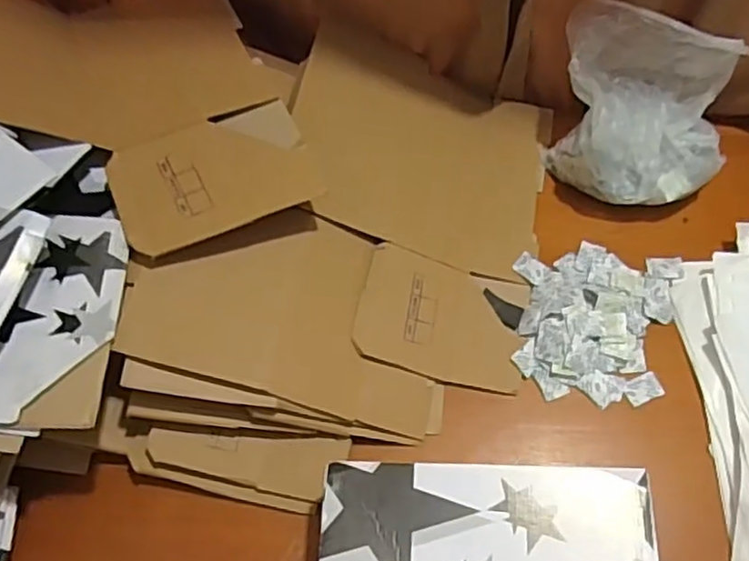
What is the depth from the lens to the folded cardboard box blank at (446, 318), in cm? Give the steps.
Edges: (353, 321), (522, 378)
Actual size parallel to the image plane ≈ 19.2 cm
Size in the image = √((522 - 353)² + (378 - 321)²) = 178 px
Focal length ≈ 680 px
Distance = focal length × actual size / size in the image = 680 × 19.2 / 178 = 73.3 cm
